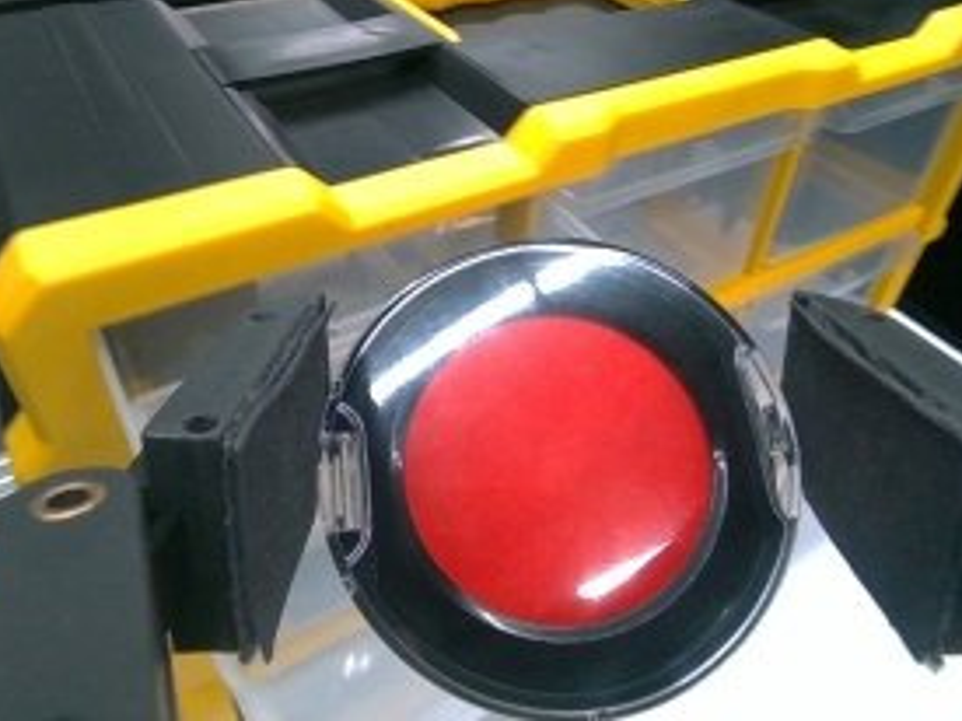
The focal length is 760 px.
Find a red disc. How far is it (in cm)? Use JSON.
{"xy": [557, 470], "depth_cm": 8.0}
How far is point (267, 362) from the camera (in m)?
0.08
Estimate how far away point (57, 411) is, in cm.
16.2
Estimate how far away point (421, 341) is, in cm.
8.4
